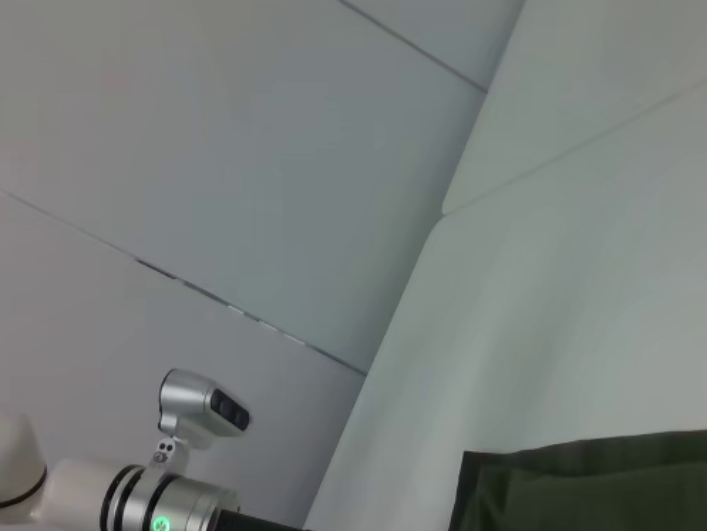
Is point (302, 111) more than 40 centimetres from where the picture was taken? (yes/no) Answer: yes
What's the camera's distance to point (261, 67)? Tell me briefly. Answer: Roughly 106.2 centimetres from the viewpoint.
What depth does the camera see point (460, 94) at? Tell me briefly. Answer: Approximately 113.7 centimetres.
